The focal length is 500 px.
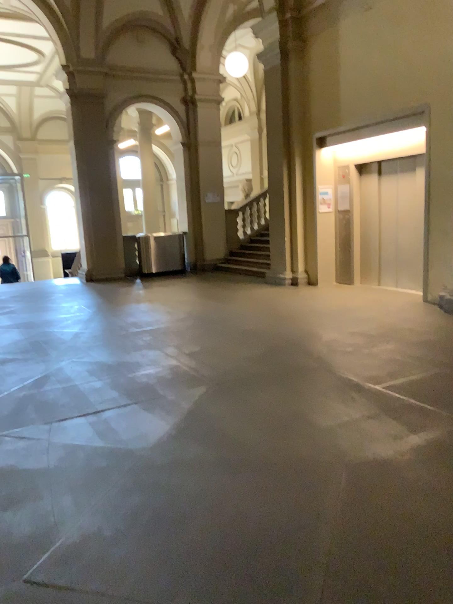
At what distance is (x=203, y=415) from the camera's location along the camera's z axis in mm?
3506

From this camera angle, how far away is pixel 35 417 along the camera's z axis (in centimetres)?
361

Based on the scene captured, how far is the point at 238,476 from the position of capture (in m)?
2.67

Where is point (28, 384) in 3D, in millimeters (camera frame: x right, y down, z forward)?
(-1712, 725, 4320)

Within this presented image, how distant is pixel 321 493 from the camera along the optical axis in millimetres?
2471

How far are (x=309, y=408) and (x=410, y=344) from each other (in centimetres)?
191

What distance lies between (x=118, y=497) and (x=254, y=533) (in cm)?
74

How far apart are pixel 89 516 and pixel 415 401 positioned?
2338mm

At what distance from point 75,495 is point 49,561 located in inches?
19.4

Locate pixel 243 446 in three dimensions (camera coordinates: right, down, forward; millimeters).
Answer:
(94, 876, 3020)

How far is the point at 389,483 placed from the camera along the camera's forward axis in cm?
252

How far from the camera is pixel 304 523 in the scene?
2232mm

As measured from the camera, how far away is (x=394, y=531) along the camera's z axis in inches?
84.9

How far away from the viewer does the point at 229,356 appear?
16.1 ft

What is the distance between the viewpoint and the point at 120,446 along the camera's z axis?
10.2ft

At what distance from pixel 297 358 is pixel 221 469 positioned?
212cm

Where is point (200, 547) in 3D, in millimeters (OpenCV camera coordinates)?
(-113, 1035, 2104)
